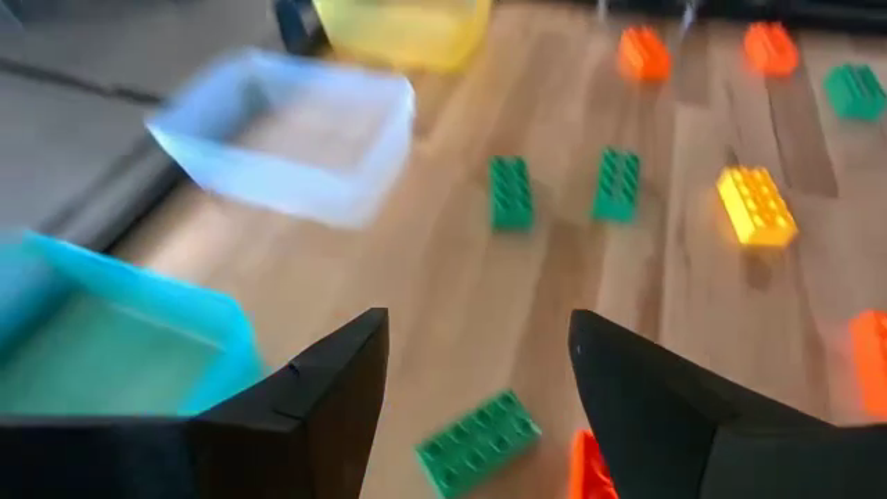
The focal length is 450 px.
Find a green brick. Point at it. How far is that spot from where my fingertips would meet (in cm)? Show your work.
Where the fingertips would meet: at (488, 332), depth: about 11.0 cm
Green brick: at (476, 445), depth: about 23.5 cm
Ahead = object depth - fingertip depth = 23.5 - 11.0 = 12.5 cm
Right of the fingertips: about 0.5 cm
Down from the fingertips: about 8.2 cm
Distance = sqrt(ahead^2 + right^2 + down^2) = sqrt(12.5^2 + 0.5^2 + 8.2^2) = 15.0 cm
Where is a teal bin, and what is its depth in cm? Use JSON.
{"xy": [128, 344], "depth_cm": 30.2}
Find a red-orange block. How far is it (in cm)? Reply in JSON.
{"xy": [771, 50], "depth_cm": 47.5}
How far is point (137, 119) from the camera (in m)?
1.996
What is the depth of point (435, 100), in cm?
46.6
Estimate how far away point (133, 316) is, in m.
0.314
